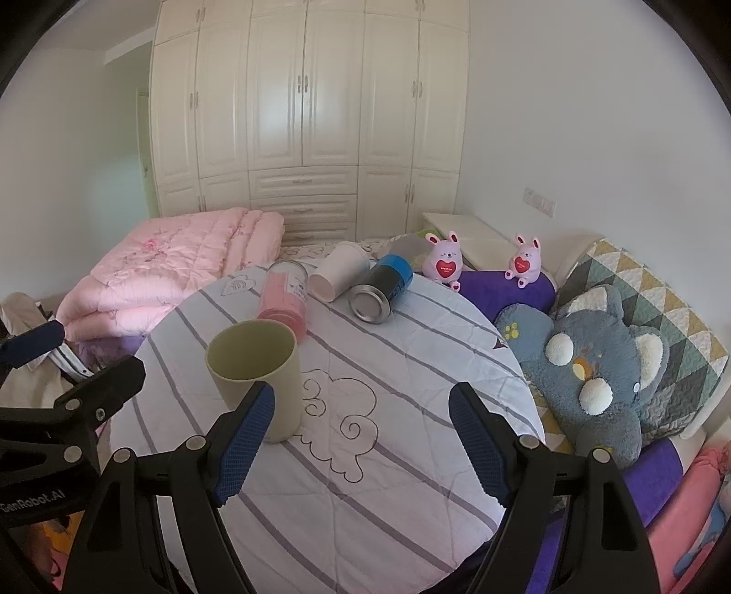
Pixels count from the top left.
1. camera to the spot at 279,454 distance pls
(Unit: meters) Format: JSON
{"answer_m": 0.234}
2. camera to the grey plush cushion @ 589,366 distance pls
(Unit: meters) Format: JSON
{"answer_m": 0.529}
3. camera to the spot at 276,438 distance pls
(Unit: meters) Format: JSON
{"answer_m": 0.237}
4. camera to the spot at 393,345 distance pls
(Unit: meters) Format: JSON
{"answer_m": 0.366}
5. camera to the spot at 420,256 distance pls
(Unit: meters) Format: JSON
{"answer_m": 1.268}
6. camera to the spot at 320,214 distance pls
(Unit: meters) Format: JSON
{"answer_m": 1.973}
